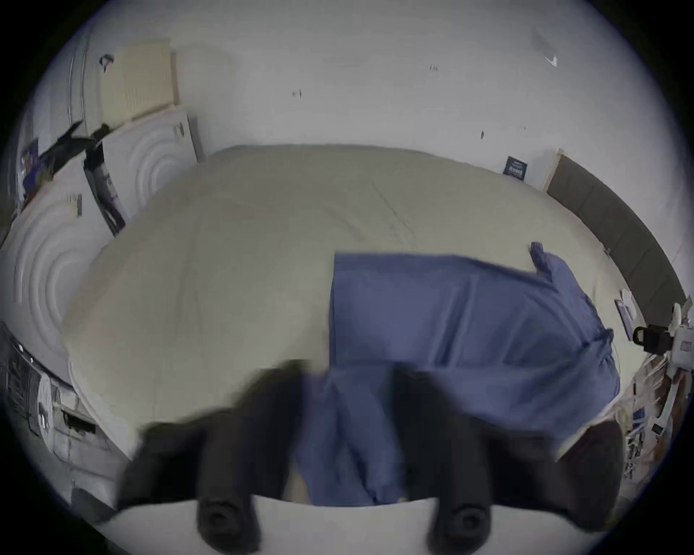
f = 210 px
So is the point at 343,126 further from the camera than 36 centimeters, would you say? Yes
Please compute the straight-line distance between the point at 343,126 and the point at 288,208. Give it in centimeters. 75.5 centimeters
Can you tell how far the point at 399,233 is from the camera? Give it in centimeters. 35.6 centimeters
Does the camera see the point at 361,267 at a greater distance than the point at 288,208? No
i need the depth for the point at 181,224
Give it in centimeters. 36.9 centimeters
Find the distance between the point at 300,126 and the camera. Give it in centimeters. 83.7 centimeters
How far into the scene is the point at 189,287, counting from the camera? Give it in centimeters. 26.0 centimeters
